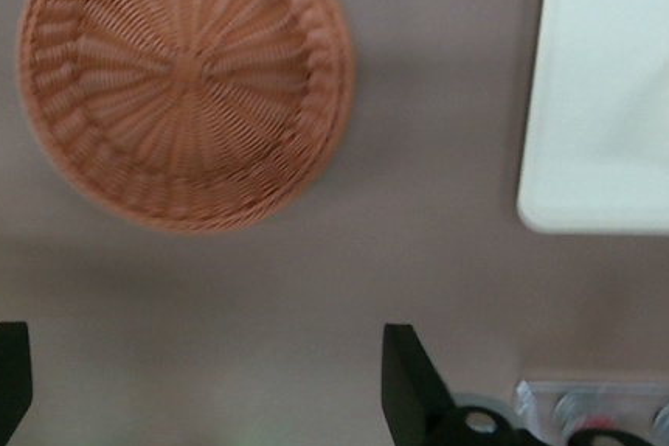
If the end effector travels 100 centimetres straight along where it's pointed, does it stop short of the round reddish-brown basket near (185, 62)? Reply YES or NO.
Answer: NO
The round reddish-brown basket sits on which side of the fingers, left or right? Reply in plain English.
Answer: Left, I think.
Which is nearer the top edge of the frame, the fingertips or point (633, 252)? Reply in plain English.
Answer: Point (633, 252) is nearer the top of the frame than the fingertips.
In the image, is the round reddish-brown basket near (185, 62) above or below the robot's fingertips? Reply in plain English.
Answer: In the image, the round reddish-brown basket near (185, 62) is above the robot's fingertips.
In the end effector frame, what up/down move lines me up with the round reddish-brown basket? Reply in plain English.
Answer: 5.7 centimetres up in the wrist view.
